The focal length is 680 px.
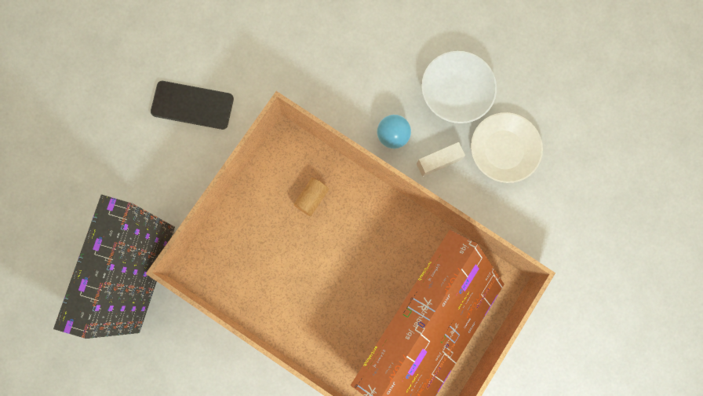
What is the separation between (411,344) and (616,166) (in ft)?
1.952

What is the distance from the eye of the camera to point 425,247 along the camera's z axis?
4.357 ft

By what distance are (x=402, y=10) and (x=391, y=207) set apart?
41.2cm

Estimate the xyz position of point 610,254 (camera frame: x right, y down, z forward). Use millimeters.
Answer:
(508, 112, 1340)

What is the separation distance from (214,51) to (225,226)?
359 millimetres

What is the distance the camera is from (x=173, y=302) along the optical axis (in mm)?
1299

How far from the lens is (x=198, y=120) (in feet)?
4.432

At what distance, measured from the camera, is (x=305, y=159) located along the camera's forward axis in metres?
1.350

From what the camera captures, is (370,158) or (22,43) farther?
(22,43)

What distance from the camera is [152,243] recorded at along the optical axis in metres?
1.204

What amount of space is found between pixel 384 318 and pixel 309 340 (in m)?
0.149

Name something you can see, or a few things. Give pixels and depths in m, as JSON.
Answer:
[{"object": "phone", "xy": [192, 104], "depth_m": 1.356}, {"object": "cylinder", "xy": [311, 196], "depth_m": 1.296}, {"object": "block", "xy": [440, 159], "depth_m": 1.320}, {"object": "plate", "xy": [507, 148], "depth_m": 1.365}]

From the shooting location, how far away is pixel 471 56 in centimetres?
135.8

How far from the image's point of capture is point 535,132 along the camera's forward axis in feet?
4.440

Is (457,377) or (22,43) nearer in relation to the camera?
(457,377)

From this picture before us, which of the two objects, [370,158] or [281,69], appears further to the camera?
[281,69]

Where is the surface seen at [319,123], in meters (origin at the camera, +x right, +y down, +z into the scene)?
(-0.058, -0.135, 1.242)

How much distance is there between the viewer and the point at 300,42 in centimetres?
139.3
